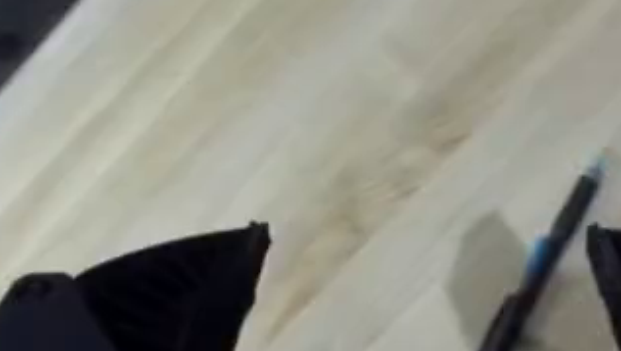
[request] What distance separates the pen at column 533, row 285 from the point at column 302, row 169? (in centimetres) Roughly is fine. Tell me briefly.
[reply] 16 cm
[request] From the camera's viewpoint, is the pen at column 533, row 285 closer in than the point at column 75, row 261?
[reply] yes
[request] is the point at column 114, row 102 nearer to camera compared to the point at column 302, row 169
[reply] no
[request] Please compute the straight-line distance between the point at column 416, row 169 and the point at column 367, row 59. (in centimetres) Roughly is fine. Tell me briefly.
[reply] Somewhere around 8 cm.
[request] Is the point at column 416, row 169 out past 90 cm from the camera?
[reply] no
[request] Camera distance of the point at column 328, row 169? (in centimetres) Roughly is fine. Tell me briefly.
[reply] Close to 45 cm.
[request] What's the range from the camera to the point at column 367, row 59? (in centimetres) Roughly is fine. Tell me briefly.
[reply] Looks like 45 cm.
